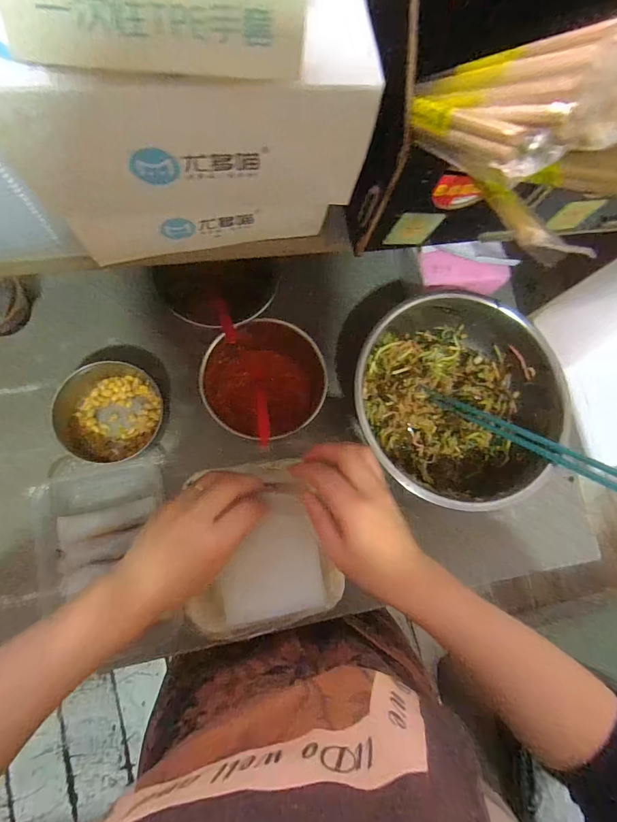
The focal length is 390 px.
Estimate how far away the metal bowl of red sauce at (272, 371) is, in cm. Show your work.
Edges: (198, 380), (327, 380)
Real size ~ 13.0 cm
Apparent size = 327 - 198 = 129 px
Distance = focal length * real size / apparent size = 390 * 13.0 / 129 = 39.3 cm
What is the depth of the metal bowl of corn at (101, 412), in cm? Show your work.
Edges: (51, 412), (165, 412)
Real size ~ 11.6 cm
Apparent size = 165 - 51 = 114 px
Distance = focal length * real size / apparent size = 390 * 11.6 / 114 = 39.7 cm
